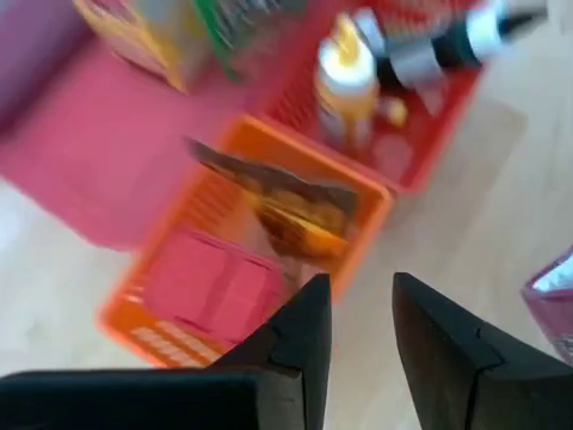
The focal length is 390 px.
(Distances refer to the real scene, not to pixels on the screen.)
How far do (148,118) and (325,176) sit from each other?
166 mm

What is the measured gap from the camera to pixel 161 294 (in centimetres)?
19.7

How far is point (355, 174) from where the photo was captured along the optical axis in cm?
22.8

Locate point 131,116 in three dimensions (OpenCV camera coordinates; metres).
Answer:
(-0.123, -0.079, 0.324)

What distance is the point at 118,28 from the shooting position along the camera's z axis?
0.924 feet

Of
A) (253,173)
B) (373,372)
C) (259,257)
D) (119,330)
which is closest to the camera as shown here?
(253,173)

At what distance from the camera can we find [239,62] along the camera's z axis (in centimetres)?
30.9

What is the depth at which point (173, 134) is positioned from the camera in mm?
315

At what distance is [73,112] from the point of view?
332 millimetres

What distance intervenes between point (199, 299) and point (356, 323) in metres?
0.12

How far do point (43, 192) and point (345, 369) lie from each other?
222 millimetres

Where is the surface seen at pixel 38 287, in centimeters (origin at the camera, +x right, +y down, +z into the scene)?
(-17.9, 5.3, 29.7)

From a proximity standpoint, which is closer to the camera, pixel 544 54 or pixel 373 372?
pixel 373 372

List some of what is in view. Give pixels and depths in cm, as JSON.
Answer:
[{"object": "orange bin", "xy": [215, 213], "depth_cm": 27.2}]

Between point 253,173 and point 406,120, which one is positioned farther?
point 406,120

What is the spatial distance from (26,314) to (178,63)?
21.4 cm

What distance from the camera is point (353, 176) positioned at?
0.746ft

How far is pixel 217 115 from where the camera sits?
1.031 feet
